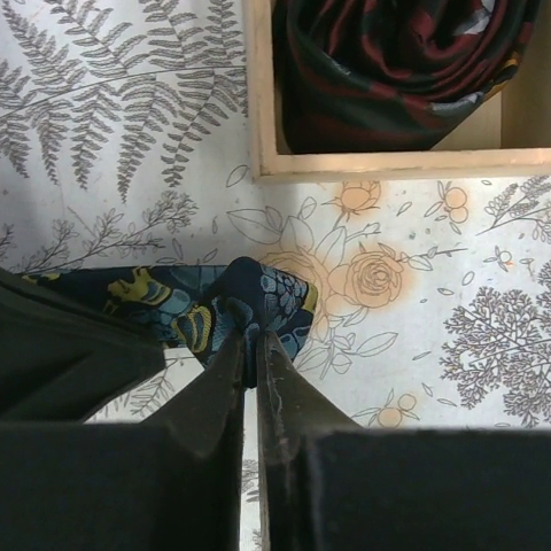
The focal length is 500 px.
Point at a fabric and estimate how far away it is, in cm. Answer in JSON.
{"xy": [392, 66], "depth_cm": 15.5}
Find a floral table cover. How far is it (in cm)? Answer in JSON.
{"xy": [529, 301], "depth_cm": 23.4}
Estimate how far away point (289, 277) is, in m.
0.154
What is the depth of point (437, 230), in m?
0.228
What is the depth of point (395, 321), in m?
0.231
